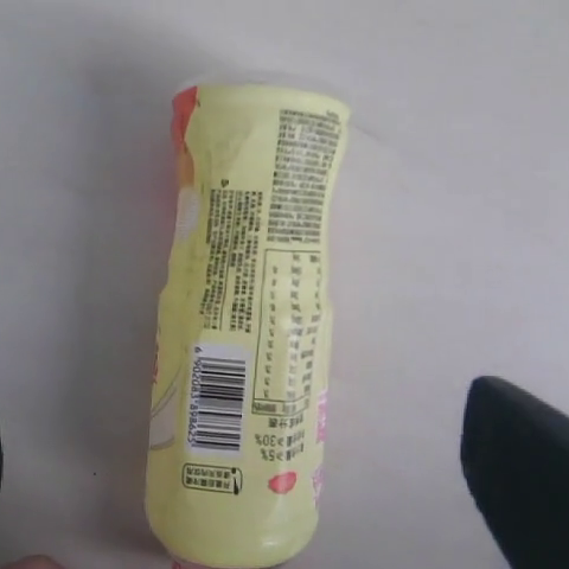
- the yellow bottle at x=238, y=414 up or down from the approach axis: down
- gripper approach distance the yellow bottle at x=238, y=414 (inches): 2.3
